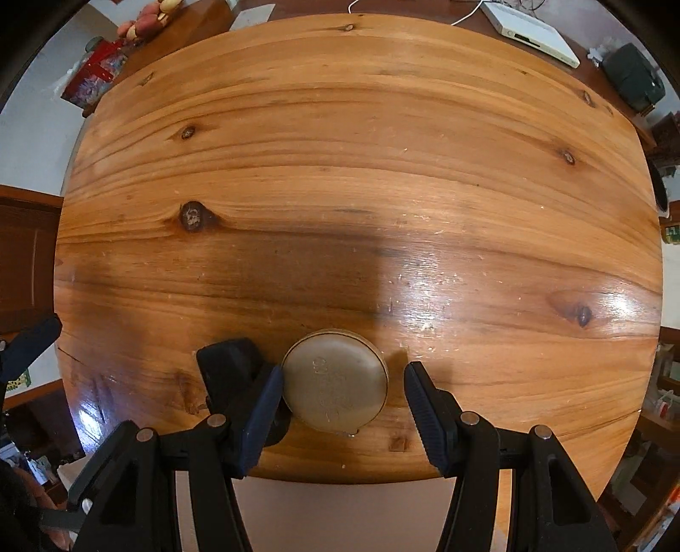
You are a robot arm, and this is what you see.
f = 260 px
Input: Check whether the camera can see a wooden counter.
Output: yes
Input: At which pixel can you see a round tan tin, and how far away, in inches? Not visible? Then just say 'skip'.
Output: (x=336, y=380), 4.3 in
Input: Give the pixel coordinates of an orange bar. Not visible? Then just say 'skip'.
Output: skip
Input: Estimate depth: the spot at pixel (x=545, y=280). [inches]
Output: approximately 4.8 in
